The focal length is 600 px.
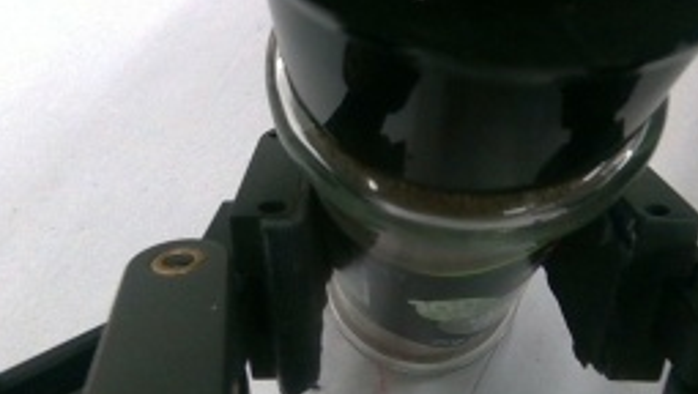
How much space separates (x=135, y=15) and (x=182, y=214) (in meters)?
0.065

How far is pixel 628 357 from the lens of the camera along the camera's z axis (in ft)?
0.208

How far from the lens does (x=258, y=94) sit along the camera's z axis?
15.9 cm

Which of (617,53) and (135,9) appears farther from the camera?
(135,9)

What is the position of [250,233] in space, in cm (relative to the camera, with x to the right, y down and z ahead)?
(-1.0, 0.4, 6.2)

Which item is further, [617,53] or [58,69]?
[58,69]

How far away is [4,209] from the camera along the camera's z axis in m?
0.147

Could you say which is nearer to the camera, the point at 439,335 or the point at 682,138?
the point at 439,335

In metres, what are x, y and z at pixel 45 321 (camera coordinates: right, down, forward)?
(-0.066, 0.027, 0.134)

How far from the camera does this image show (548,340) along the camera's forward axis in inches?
4.93

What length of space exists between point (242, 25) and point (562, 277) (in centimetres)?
12.4

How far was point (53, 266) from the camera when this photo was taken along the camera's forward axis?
0.139 meters

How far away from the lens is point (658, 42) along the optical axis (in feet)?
0.096

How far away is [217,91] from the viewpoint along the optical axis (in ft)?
0.524

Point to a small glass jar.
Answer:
(461,192)

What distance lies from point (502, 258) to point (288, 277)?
0.022 meters

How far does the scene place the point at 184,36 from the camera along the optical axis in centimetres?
16.8
